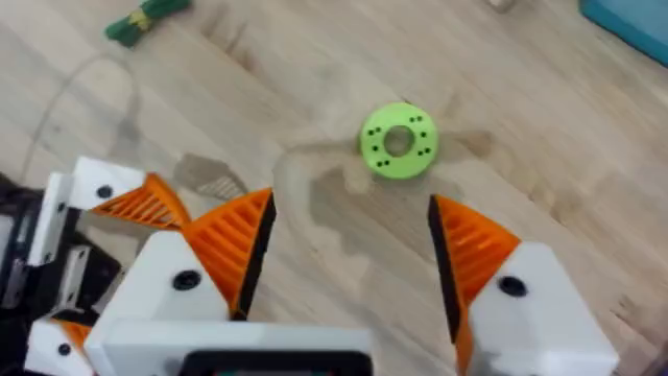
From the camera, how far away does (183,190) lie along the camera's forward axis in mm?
474

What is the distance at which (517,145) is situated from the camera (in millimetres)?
457

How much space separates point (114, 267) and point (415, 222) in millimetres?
382

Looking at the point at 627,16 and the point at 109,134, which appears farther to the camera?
the point at 109,134

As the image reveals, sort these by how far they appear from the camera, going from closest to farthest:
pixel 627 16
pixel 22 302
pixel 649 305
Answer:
pixel 22 302, pixel 627 16, pixel 649 305

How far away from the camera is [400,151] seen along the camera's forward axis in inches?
17.97

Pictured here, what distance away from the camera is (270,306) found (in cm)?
48.3

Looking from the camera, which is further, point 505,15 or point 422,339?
point 422,339

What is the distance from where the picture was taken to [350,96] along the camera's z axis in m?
0.458

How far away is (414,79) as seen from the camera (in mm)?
454

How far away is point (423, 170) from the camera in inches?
18.22

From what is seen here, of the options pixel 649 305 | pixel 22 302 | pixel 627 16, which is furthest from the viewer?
pixel 649 305

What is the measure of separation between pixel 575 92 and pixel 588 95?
15 mm

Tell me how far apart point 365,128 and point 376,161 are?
0.039 m

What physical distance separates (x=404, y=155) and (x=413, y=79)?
3.61 inches

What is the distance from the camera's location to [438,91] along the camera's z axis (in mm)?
454

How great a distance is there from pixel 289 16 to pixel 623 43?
1.286 ft

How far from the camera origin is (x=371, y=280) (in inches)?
18.77

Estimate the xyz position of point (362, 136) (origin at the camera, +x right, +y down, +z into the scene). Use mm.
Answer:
(28, -54, 443)

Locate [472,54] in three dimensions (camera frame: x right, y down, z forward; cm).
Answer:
(15.8, -15.1, 45.0)

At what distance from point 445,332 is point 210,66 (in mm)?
437

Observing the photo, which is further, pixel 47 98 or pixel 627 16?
pixel 47 98

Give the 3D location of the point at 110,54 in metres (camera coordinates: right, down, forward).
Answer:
(-0.276, -0.155, 0.462)
